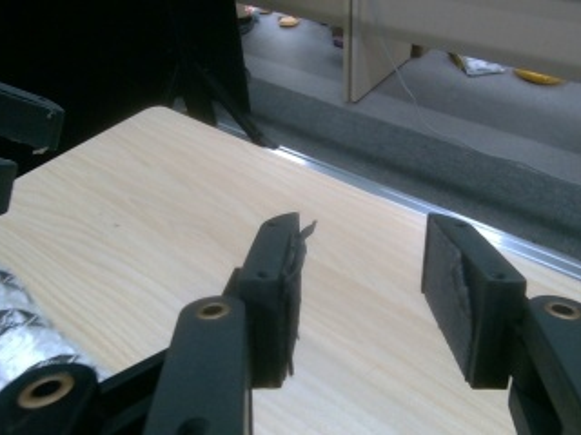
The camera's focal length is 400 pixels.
1. How far off is the spot at pixel (374, 200) from the spot at pixel (296, 408)? Measure in centimeters. Roughly is fine.
25 cm.
2. Farther one, the spot at pixel (296, 408) or the spot at pixel (480, 64)?
The spot at pixel (480, 64).
3. Tell me how far into the scene the spot at pixel (329, 270) sits, measured from the camera. Measure in centimeters. Roughly is fine.
40 cm.
4. What is the depth value of the spot at pixel (507, 332)? Measure in centimeters. Roughly is fine.
7 cm.
5. The spot at pixel (374, 200) — depth? Measure in centimeters. Roughly is fine.
46 cm.
6. Report the depth value at the spot at pixel (19, 325). Measure in centimeters. Roughly is fine.
16 cm.
7. Depth reading at the spot at pixel (560, 330)? Measure in centimeters. Roughly is fine.
6 cm.
